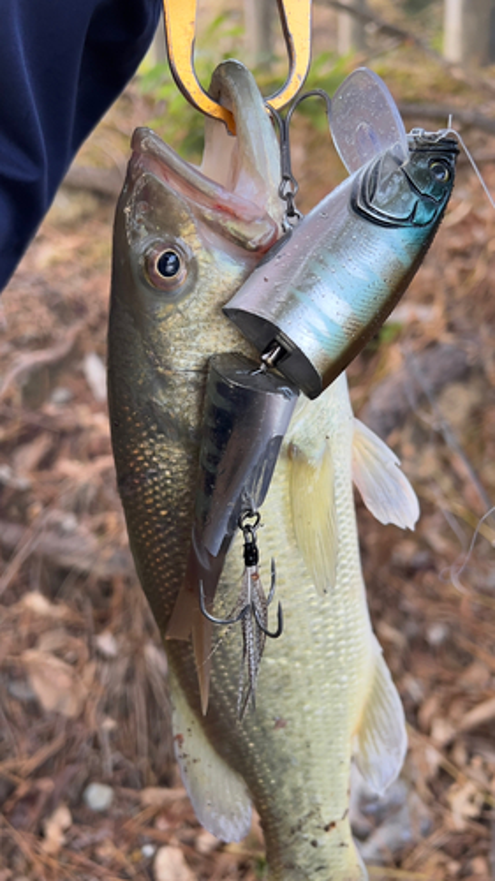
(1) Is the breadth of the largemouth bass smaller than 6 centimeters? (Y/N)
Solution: N
